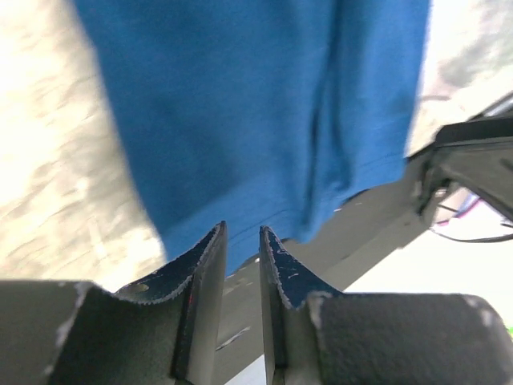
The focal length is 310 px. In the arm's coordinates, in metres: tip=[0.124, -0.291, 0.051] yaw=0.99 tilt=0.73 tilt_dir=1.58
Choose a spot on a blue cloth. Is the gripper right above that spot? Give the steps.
Blue cloth: pixel (262, 111)
Going straight down, the gripper lands at: (208, 202)
Gap right in the picture ≈ 0.035 m
Gap up in the picture ≈ 0.046 m
Picture right, in the arm's axes = (cos(yaw), sin(yaw)) = (cos(0.99), sin(0.99)) = (0.549, 0.836)
Picture up, in the arm's axes = (-sin(yaw), cos(yaw)) = (-0.836, 0.549)
Move = gap right × picture right + gap up × picture up = 0.035 × (0.549, 0.836) + 0.046 × (-0.836, 0.549) = (-0.019, 0.055) m
Target = tip + move = (0.124, -0.291) + (-0.019, 0.055) = (0.105, -0.236) m
Distance to move = √((-0.019)² + 0.055²) = 0.058 m
Lined up (within 0.02 m)? 0.058 ≥ 0.02, so no
